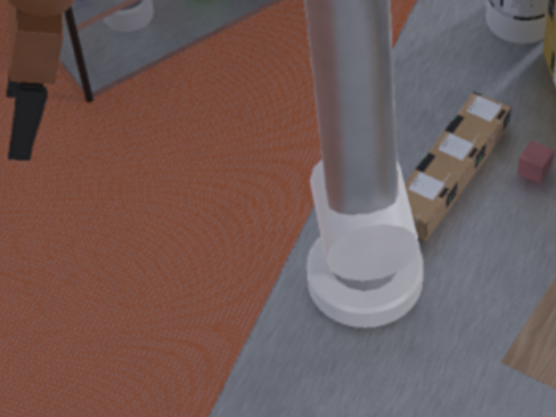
> Which one is more in the foreground, pixel 93,129 or pixel 341,314?
Pixel 341,314 is in front.
> Depth check: which is nearer the camera, pixel 246,75 or pixel 290,325?
Should be pixel 290,325.
> The block at pixel 536,161 is how far from the camera, in m? No need to be exact.
About 1.7 metres from the camera.
